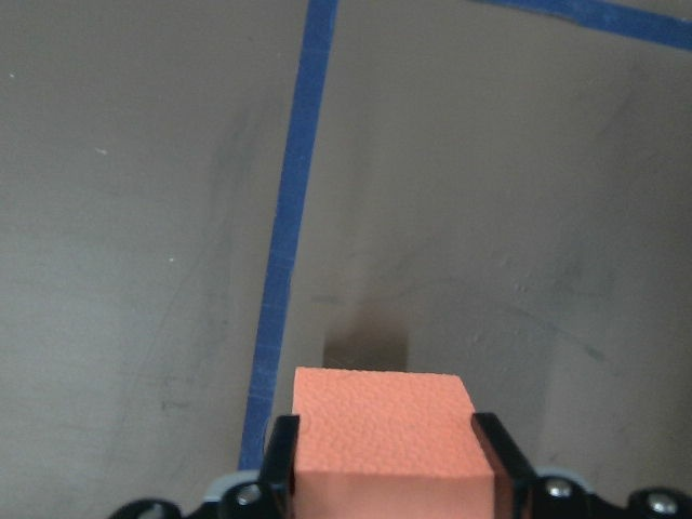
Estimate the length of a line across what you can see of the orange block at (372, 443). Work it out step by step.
True size ~ 5.0 cm
Opposite edges: (298, 443), (478, 443)
Size in pixels = 478 - 298 = 180 px
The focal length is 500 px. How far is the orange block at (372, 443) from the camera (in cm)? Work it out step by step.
Depth = focal length * true size / size in pixels = 500 * 5.0 / 180 = 13.9 cm
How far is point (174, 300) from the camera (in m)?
0.190
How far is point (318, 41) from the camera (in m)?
0.178
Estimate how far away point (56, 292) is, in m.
0.187
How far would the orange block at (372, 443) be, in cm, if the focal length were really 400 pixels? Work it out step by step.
Depth = focal length * true size / size in pixels = 400 * 5.0 / 180 = 11.1 cm
